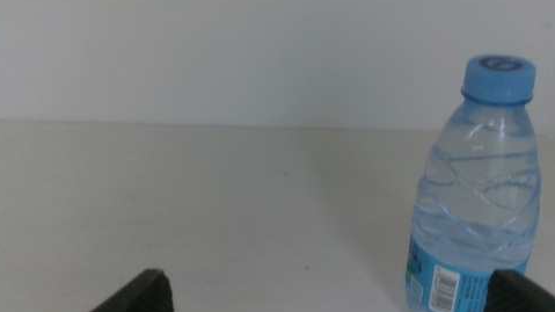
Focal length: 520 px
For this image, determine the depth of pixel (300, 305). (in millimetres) ~334 mm
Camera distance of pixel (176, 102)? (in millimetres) ~561 mm
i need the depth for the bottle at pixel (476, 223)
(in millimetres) ~258 mm
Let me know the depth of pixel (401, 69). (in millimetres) ~513 mm
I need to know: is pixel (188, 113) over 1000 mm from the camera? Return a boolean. false
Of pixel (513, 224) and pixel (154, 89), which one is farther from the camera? pixel (154, 89)
